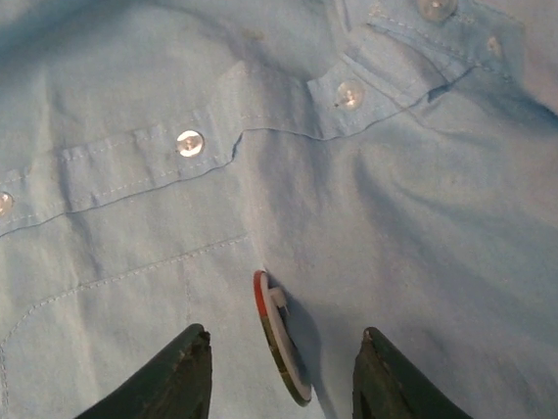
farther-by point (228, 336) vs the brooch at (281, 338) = 33 mm
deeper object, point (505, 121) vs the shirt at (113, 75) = the shirt at (113, 75)
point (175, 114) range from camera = 168 mm
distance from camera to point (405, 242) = 120 mm
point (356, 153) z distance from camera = 136 mm
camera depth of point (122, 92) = 173 mm
